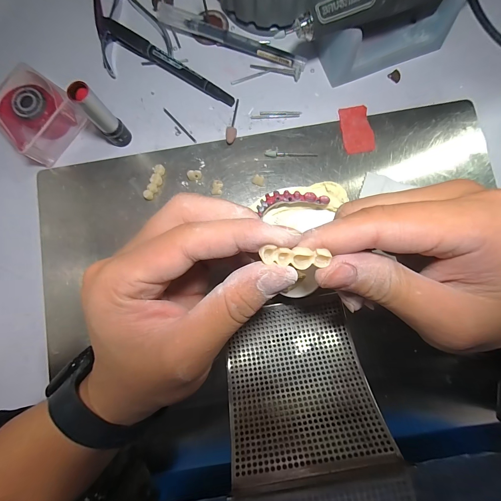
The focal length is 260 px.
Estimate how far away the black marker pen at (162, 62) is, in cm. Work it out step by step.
Edges: (104, 25), (235, 102)
Real size across the line of sight ≈ 13.9 cm
Size in the image = √((235 − 104)² + (102 − 25)²) = 152 px
Depth = focal length × real size / size in the image = 260 × 13.9 / 152 = 23.8 cm
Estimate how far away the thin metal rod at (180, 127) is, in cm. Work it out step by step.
Edges: (163, 108), (196, 143)
Real size across the line of sight ≈ 4.4 cm
Size in the image = √((196 − 163)² + (143 − 108)²) = 48 px
Depth = focal length × real size / size in the image = 260 × 4.4 / 48 = 23.8 cm
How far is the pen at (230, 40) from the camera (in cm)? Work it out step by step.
Edges: (156, 11), (304, 63)
Real size across the line of sight ≈ 14.5 cm
Size in the image = √((304 − 156)² + (63 − 11)²) = 157 px
Depth = focal length × real size / size in the image = 260 × 14.5 / 157 = 24.0 cm
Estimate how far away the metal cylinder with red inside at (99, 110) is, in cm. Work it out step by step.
Edges: (71, 83), (126, 145)
Real size across the line of sight ≈ 6.7 cm
Size in the image = √((126 − 71)² + (145 − 83)²) = 83 px
Depth = focal length × real size / size in the image = 260 × 6.7 / 83 = 21.0 cm
